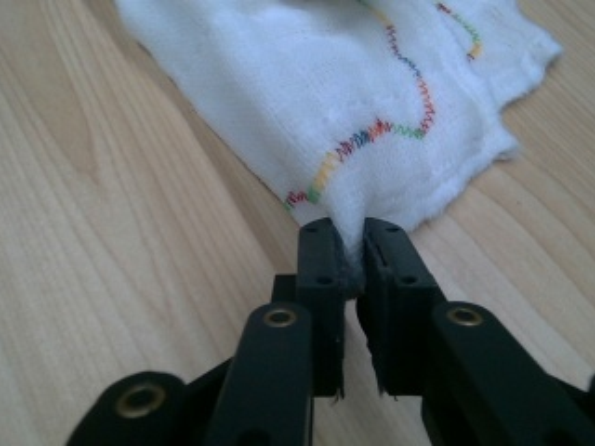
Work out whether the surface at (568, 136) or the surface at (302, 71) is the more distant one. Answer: The surface at (568, 136).
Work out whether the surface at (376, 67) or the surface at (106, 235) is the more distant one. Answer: The surface at (376, 67).
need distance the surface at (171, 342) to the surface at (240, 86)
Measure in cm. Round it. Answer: 7 cm.
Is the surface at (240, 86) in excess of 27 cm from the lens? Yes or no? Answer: No.
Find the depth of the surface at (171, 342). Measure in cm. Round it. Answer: 11 cm.
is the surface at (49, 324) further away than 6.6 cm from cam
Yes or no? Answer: Yes.
